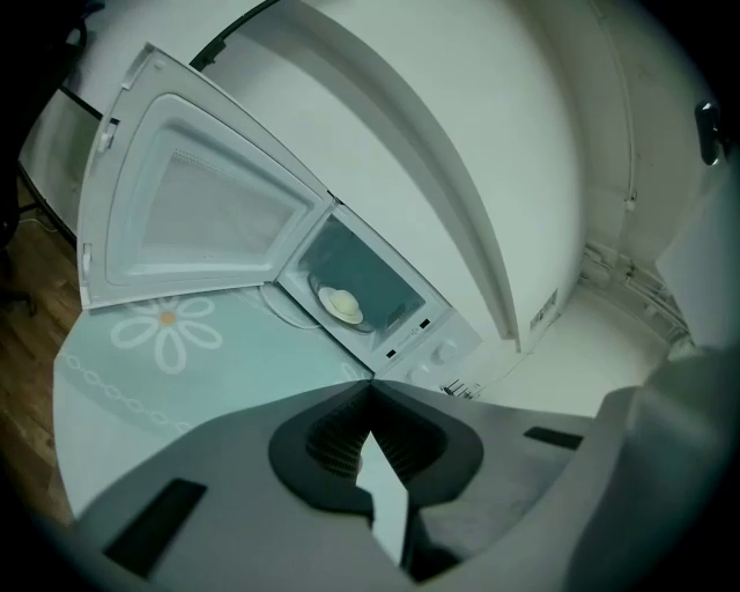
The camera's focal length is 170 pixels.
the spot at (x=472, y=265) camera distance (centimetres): 101.6
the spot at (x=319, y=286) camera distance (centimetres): 47.8
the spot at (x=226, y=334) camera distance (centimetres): 21.9
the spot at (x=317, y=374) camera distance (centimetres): 30.7
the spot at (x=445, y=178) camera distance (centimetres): 69.4
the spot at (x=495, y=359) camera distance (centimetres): 198.1
